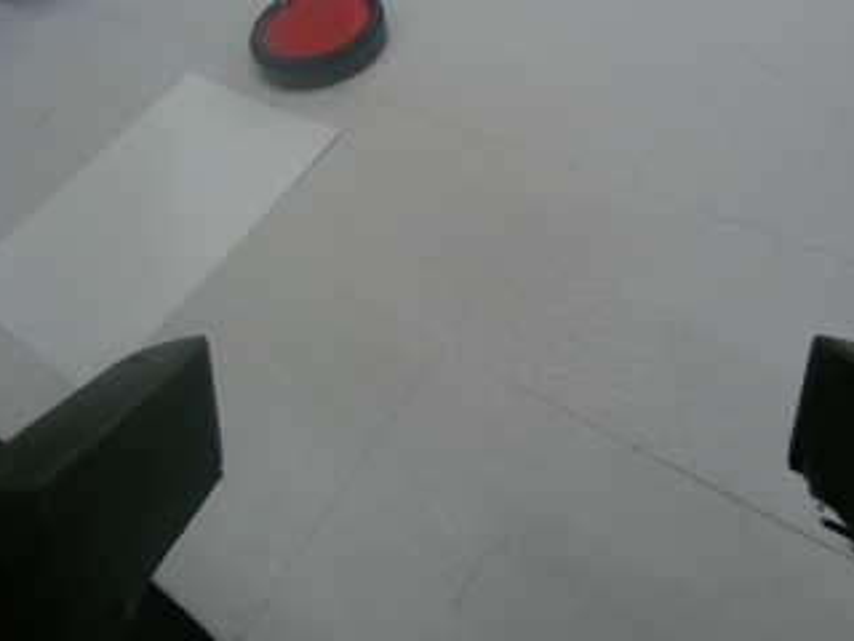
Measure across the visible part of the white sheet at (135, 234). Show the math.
Actual span ≈ 14.6 cm
Endpoints: (19, 338), (277, 110)
Span in the image = sqrt((277 - 19)^2 + (338 - 110)^2) = 344 px
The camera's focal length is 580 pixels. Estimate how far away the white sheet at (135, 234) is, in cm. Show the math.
Distance from the camera = focal length * actual span / span in the image = 580 * 14.6 / 344 = 24.6 cm
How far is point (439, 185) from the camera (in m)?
0.23
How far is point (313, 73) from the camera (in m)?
0.27
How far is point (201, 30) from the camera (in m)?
0.32
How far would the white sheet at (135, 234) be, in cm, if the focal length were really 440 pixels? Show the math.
Distance from the camera = focal length * actual span / span in the image = 440 * 14.6 / 344 = 18.7 cm
